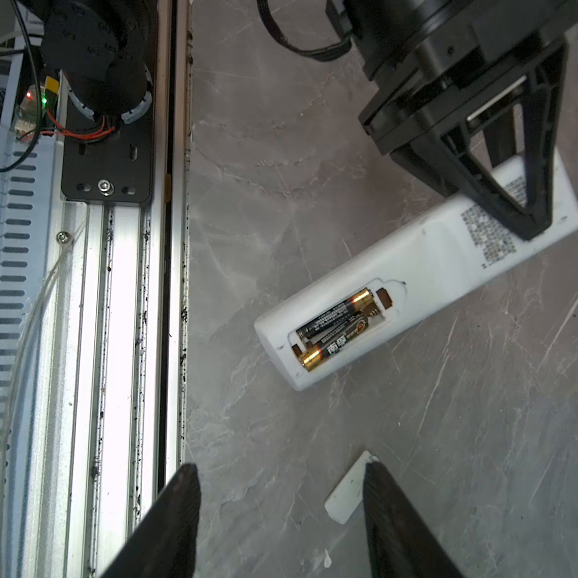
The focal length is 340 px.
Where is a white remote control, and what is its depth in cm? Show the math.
Location: (431, 264)
Opposite edges: (269, 357), (569, 181)
Size in the image = sqrt((569 - 269)^2 + (357 - 181)^2) = 348 px
Physical size ≈ 17.8 cm
Distance = focal length * physical size / size in the image = 340 * 17.8 / 348 = 17.4 cm
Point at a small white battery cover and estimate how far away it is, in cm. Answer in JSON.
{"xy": [349, 491], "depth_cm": 29.8}
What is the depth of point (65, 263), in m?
0.277
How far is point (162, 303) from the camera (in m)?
0.297
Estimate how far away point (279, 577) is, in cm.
27.9
